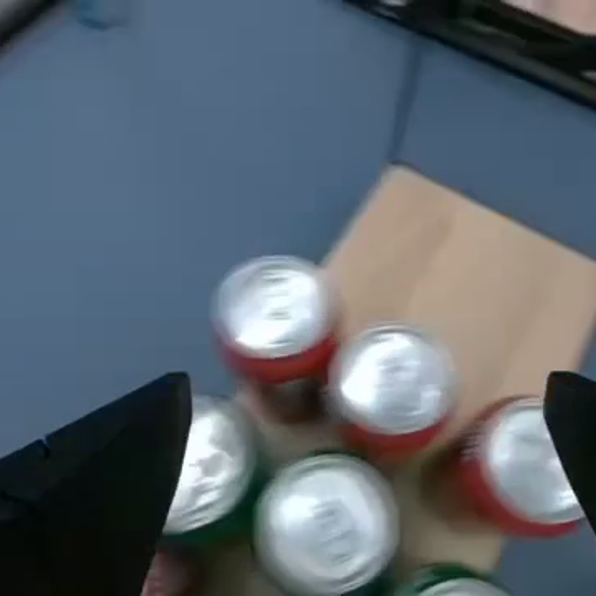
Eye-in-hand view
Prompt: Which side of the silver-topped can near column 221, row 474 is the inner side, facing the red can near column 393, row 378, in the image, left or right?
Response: right

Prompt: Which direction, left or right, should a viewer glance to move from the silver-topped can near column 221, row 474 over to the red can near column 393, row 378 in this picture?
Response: right

